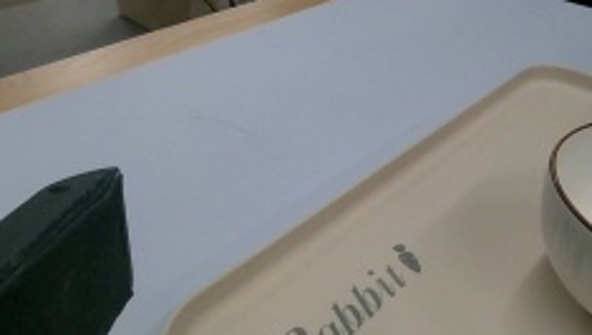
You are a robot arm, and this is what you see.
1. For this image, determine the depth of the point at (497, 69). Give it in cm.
The camera is 44.2 cm from the point at (497, 69).
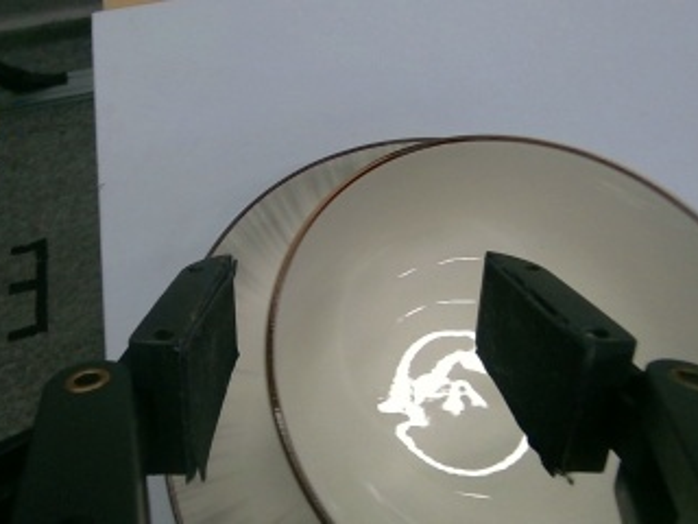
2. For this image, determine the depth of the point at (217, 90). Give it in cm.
The camera is 23.0 cm from the point at (217, 90).
